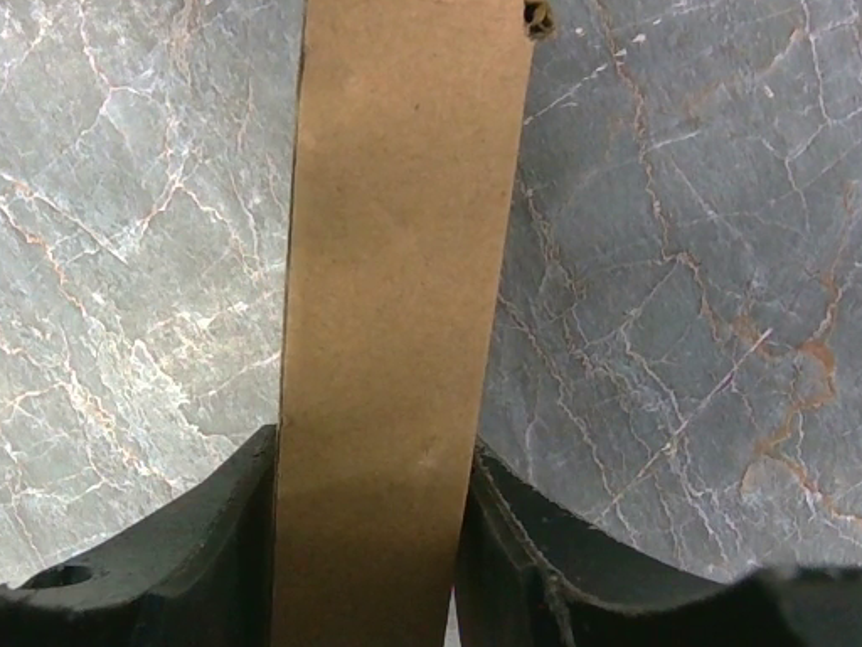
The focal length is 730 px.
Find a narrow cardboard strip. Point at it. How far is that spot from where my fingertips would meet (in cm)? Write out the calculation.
Where the fingertips would meet: pixel (364, 440), depth ~ 15.0 cm
Narrow cardboard strip: pixel (418, 44), depth ~ 8.7 cm
Forward = object depth - fingertip depth = 8.7 - 15.0 = -6.3 cm
Right of the fingertips ~ 0.7 cm
Down from the fingertips ~ -5.4 cm
Total distance = sqrt(forward**2 + right**2 + down**2) = sqrt((-6.3)**2 + 0.7**2 + (-5.4)**2) = 8.3 cm
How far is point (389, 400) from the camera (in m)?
0.102
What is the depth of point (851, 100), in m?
0.149
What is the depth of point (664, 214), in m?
0.161
